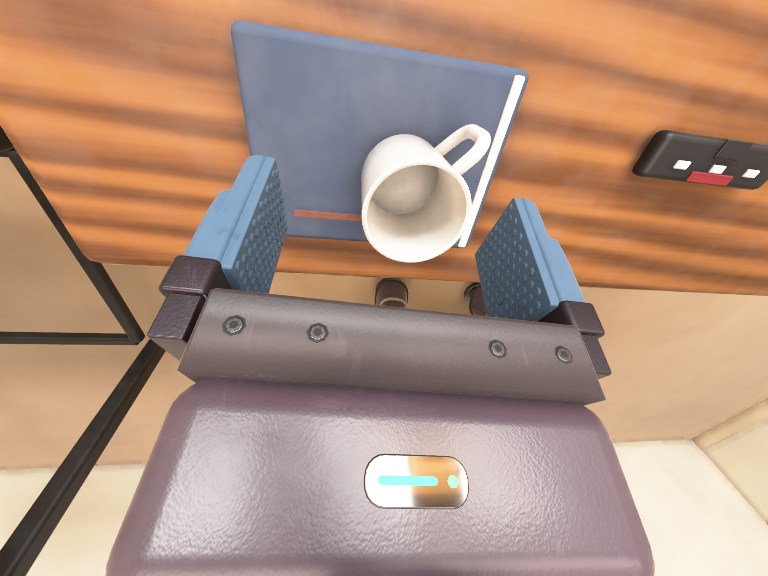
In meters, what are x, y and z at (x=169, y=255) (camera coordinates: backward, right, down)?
(-0.370, -0.281, -0.043)

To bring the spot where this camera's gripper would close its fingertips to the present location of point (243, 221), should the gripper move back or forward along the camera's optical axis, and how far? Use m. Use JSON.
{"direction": "back", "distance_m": 0.041}

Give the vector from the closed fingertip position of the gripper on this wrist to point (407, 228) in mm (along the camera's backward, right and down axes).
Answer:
(-173, 21, -30)

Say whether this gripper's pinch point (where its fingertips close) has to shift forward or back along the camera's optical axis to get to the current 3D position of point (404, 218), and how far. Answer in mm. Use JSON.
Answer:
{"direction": "forward", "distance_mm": 190}

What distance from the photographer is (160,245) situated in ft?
1.182

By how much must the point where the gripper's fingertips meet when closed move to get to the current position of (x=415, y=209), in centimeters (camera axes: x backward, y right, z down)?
(-19.6, 3.2, -5.6)

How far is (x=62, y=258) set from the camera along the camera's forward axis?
0.833 metres

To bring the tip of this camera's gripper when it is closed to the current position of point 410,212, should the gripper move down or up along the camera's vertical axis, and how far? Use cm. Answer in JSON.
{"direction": "up", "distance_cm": 5.3}

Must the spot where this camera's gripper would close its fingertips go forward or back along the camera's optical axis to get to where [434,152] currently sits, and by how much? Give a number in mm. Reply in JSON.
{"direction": "forward", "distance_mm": 105}

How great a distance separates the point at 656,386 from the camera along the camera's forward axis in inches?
66.42

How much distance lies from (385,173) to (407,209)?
11.8 cm

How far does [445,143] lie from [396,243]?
0.102 meters

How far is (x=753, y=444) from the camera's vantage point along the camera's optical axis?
6.580ft

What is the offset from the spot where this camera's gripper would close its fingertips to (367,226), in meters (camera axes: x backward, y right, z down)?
(-0.106, -0.017, -0.017)

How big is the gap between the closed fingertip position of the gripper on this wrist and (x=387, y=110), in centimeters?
19.0

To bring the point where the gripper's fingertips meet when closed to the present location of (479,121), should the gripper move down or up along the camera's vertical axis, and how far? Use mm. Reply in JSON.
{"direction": "up", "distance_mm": 129}

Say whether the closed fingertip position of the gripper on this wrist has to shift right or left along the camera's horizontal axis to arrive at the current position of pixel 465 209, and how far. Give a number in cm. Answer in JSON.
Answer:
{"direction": "right", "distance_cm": 6.4}

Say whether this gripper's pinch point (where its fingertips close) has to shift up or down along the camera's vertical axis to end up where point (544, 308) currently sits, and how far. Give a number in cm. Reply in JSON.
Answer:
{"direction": "down", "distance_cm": 4.0}

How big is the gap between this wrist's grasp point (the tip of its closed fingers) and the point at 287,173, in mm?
212

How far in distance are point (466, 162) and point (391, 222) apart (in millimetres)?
106
